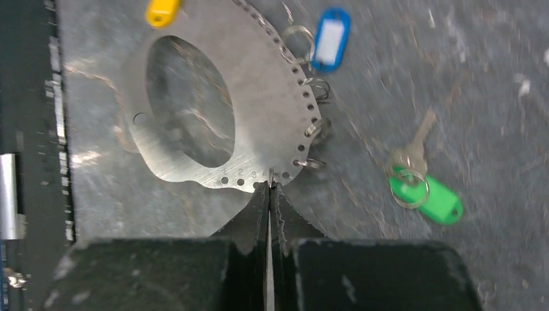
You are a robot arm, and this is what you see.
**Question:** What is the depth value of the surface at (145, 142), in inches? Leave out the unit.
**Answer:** 7.8

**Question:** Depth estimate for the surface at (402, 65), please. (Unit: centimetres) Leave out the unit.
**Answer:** 19.2

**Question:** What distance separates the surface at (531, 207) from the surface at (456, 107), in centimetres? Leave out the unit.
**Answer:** 7.6

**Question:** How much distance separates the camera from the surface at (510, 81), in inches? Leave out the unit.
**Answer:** 7.1

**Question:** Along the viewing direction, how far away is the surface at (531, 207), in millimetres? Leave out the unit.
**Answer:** 172

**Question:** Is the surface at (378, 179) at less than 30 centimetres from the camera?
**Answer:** yes

